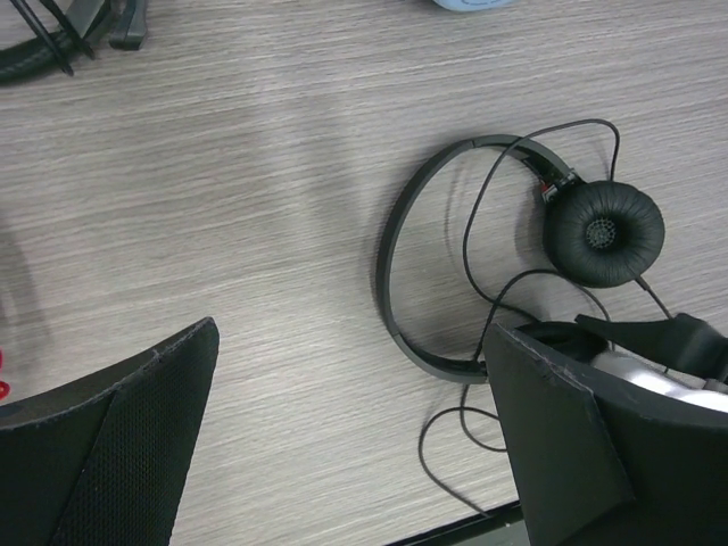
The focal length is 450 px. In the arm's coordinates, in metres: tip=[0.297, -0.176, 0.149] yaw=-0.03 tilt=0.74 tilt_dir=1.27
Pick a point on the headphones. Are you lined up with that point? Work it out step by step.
Headphones: pixel (603, 226)
Spot straight below the gripper: (305, 269)
Offset right in the image: about 0.187 m
Offset up in the image: about 0.026 m
Image right, in the arm's axes = (cos(yaw), sin(yaw)) = (cos(-0.03), sin(-0.03)) = (1.000, -0.030)
Image up, in the arm's axes = (-sin(yaw), cos(yaw)) = (0.030, 1.000)
Move = offset right * image right + offset up * image up = 0.187 * (1.000, -0.030) + 0.026 * (0.030, 1.000) = (0.188, 0.020) m
New position = tip + move = (0.297, -0.176) + (0.188, 0.020) = (0.485, -0.156) m
Distance to move = sqrt(0.188^2 + 0.020^2) = 0.189 m
Lined up (within 0.02 m)? 0.189 >= 0.02, so no
